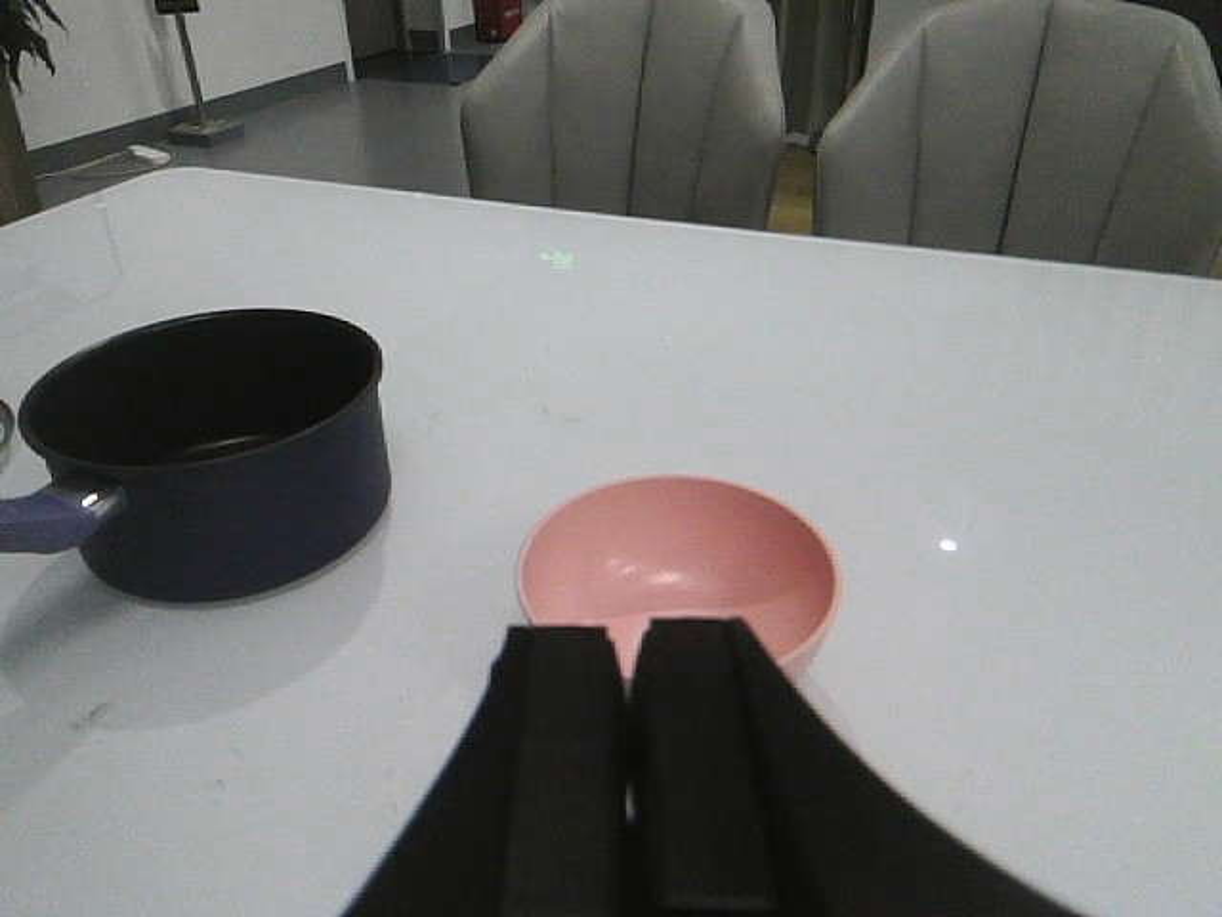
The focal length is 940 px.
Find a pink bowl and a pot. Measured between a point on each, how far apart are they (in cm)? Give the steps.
Pink bowl: at (634, 553), depth ~ 45.0 cm
Pot: at (273, 495), depth ~ 43.7 cm
Difference across the image ~ 17.0 cm
Depth difference = 45.0 - 43.7 = 1.3 cm
Distance = sqrt(difference across the image**2 + depth difference**2) = sqrt(17.0**2 + 1.3**2) = 17.0 cm
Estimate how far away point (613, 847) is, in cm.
8.1
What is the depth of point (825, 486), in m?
0.542
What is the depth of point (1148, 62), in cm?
112.2
